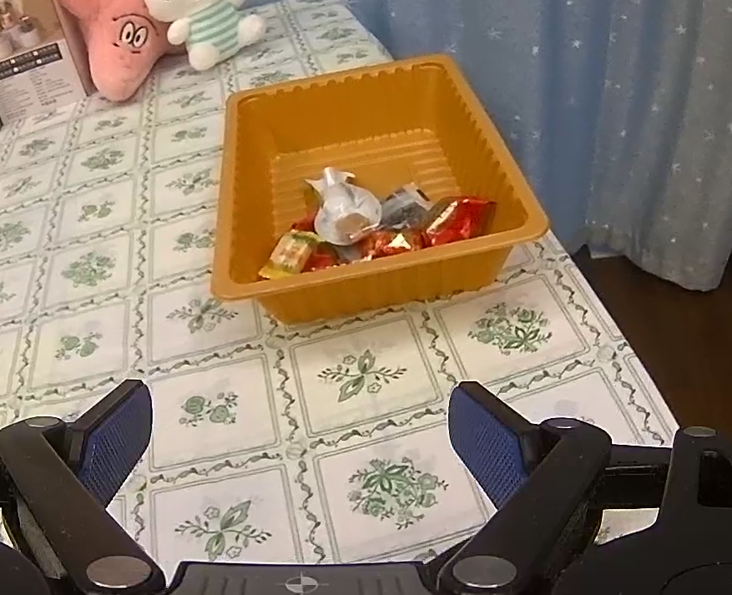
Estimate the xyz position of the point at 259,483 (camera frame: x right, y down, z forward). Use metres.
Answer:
(-0.062, 0.113, 0.364)

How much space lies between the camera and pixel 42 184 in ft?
2.053

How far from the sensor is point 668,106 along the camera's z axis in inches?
44.89

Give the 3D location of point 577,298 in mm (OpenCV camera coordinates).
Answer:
(151, 2, 430)

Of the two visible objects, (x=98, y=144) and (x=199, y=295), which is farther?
(x=98, y=144)

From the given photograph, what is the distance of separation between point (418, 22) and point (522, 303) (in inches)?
30.46

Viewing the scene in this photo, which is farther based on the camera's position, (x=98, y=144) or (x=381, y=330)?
(x=98, y=144)

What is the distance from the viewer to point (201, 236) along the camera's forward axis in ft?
1.741

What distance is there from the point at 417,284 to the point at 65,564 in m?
0.376

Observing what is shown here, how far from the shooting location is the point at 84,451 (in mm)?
91

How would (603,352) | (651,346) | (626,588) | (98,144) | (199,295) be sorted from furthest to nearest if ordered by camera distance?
1. (651,346)
2. (98,144)
3. (199,295)
4. (603,352)
5. (626,588)

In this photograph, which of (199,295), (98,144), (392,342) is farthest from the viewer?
(98,144)

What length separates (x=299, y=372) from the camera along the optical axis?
0.420 meters

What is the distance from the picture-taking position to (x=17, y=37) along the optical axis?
0.683 m

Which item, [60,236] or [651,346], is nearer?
[60,236]

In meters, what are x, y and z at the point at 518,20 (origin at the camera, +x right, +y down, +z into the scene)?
(0.276, -0.474, 0.994)

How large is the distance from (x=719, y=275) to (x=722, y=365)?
0.221 metres

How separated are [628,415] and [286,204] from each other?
1.108 ft

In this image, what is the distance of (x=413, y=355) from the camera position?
418 millimetres

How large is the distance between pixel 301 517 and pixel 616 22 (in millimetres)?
1076

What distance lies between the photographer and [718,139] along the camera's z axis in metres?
1.105

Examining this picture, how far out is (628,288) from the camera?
1433 millimetres

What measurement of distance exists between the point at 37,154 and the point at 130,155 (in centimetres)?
14.8
